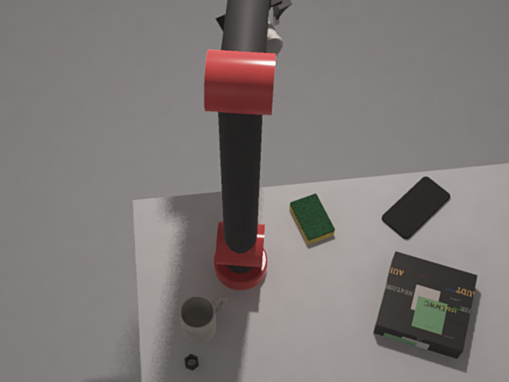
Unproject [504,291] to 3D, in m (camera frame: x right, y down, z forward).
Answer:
(0.513, 0.206, 1.581)

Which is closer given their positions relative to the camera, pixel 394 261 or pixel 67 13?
pixel 394 261

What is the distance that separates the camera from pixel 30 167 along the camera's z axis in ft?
8.45

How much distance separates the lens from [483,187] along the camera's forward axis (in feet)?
5.60

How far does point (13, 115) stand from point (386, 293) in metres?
1.66

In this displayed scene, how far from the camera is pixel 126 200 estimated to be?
2.52m

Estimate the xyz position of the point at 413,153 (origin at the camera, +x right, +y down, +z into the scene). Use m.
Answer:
(0.541, -0.129, 2.630)

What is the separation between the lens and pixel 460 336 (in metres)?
1.48

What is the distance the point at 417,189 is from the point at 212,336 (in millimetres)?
556

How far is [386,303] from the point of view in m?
1.51

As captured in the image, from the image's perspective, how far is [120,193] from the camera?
99.57 inches

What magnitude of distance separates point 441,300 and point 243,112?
696 millimetres

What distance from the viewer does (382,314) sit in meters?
1.50

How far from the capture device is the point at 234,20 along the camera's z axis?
1.09 meters

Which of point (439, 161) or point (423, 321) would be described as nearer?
point (423, 321)

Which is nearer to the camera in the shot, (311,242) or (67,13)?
(311,242)

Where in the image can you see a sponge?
(312,219)

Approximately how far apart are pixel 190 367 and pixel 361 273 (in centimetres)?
40.1

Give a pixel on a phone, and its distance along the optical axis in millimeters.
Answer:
(415, 208), 1668 millimeters
